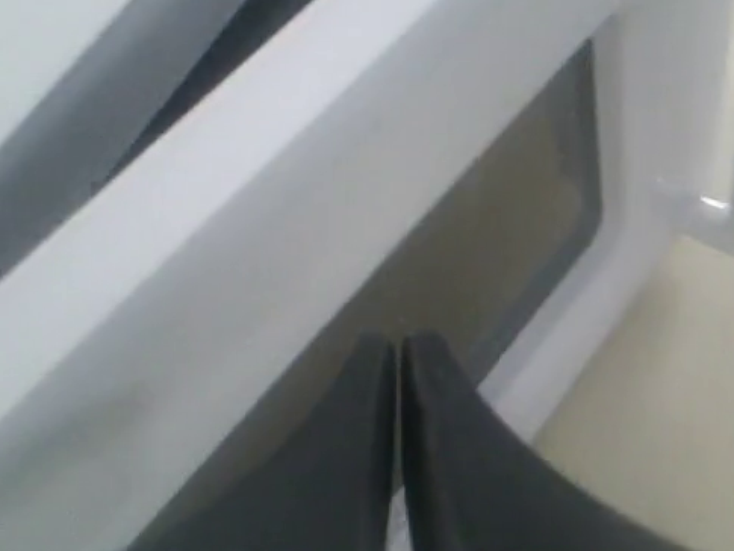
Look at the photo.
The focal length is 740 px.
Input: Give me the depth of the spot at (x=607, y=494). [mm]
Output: 329
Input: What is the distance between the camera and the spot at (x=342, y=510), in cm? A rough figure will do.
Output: 7
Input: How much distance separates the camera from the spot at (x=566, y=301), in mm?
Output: 262
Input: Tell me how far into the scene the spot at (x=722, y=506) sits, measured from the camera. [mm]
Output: 311
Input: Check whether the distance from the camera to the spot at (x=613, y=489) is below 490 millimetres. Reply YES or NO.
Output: YES.
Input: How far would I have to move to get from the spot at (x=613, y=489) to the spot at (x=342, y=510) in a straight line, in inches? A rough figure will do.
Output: 11
